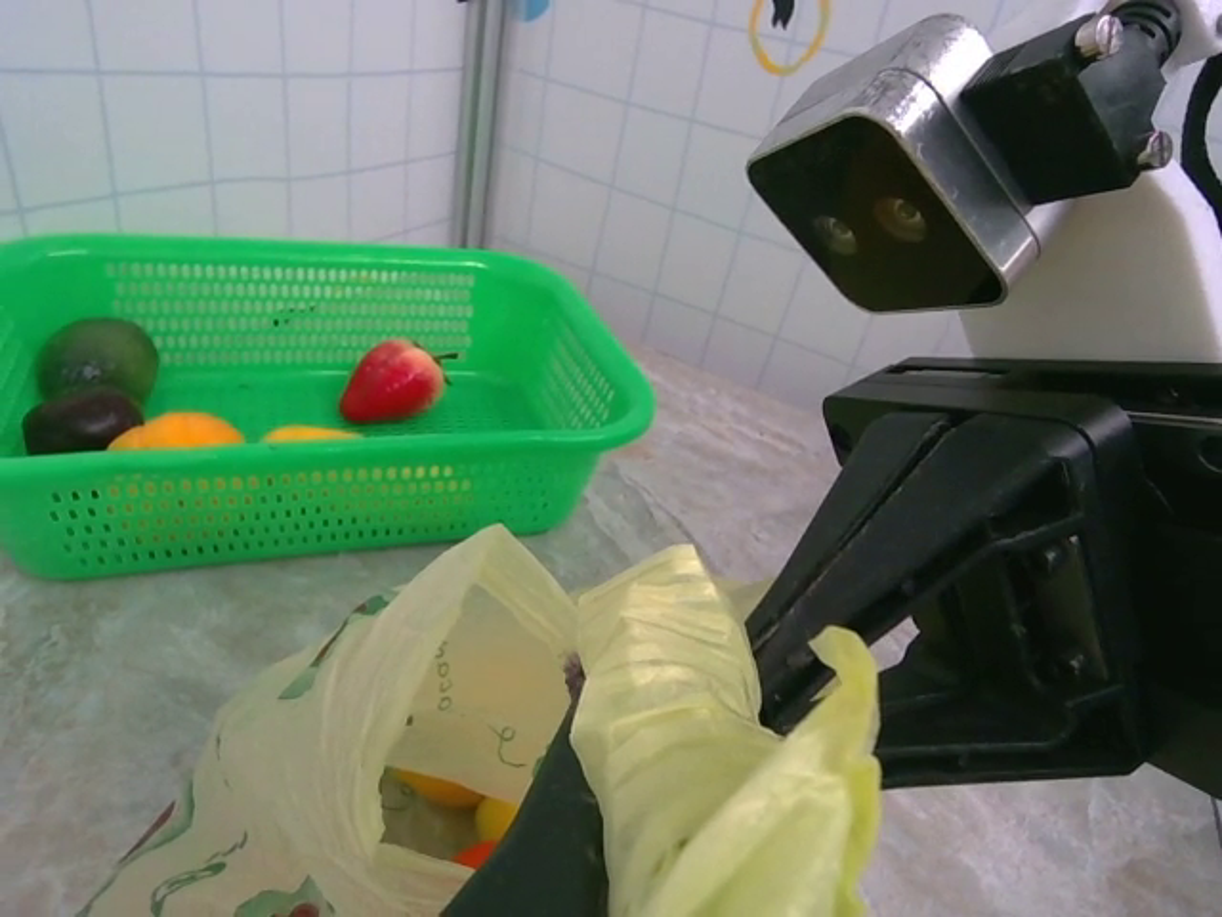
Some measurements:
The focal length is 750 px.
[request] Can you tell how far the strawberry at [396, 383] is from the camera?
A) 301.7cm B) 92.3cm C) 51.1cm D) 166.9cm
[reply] C
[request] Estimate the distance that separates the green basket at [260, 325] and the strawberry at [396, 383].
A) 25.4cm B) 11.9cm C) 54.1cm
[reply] B
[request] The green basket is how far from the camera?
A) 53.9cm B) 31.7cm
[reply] A
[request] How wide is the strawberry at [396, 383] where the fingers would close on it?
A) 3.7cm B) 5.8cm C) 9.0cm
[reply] B
